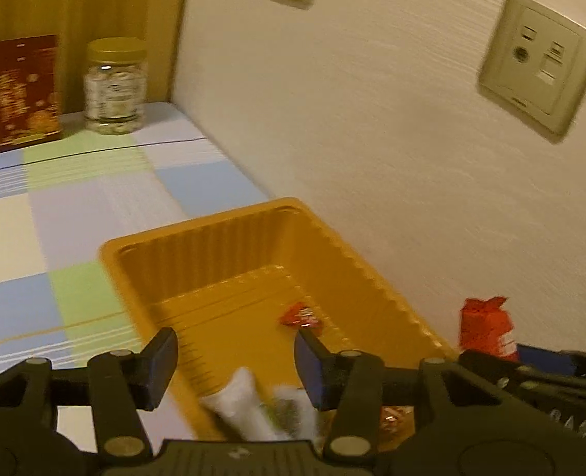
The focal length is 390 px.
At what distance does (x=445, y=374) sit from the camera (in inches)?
3.60

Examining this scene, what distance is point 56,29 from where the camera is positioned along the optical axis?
0.447m

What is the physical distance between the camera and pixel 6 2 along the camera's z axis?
36.3 centimetres

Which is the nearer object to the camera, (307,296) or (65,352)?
(65,352)

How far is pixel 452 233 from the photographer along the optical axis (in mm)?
325

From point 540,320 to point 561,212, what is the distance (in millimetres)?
90

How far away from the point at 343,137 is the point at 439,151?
11.3 centimetres

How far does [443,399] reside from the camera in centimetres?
7.7

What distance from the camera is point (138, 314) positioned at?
0.793 feet

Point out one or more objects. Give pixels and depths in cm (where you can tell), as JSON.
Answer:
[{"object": "red box", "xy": [24, 91], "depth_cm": 40.2}, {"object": "clear jar", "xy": [116, 86]}, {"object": "white wrapped snack", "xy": [242, 406], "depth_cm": 24.9}, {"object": "small red candy", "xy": [299, 316], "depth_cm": 34.9}, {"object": "orange plastic tray", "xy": [357, 262], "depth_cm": 35.2}]

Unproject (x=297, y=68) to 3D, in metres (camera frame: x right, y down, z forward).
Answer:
(0.010, -0.195, 0.418)

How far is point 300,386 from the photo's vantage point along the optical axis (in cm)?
30.8

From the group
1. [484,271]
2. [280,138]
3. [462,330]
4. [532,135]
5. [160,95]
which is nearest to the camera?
[462,330]

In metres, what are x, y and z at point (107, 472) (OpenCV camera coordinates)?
(-0.029, 0.038, 0.049)

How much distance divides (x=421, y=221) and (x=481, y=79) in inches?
5.59

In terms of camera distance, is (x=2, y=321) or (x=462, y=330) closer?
(x=462, y=330)

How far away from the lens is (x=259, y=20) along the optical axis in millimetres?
443

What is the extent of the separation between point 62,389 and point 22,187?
429 millimetres
